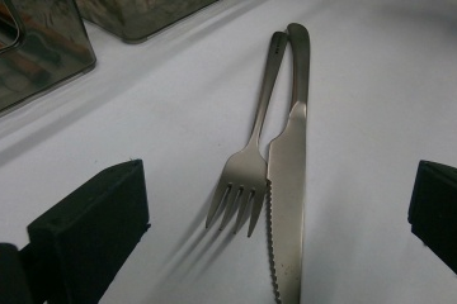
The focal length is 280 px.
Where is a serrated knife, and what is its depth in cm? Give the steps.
Location: (286, 170)
Opposite edges: (268, 163), (305, 164)
Apparent size = sqrt((305 - 268)^2 + (164 - 163)^2) = 37 px
Actual size ≈ 2.0 cm
Distance = focal length * actual size / apparent size = 280 * 2.0 / 37 = 15.1 cm
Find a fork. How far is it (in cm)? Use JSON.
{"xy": [241, 186], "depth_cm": 14.0}
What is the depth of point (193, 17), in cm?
23.7
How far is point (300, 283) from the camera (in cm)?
11.5
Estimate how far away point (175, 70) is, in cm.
19.2
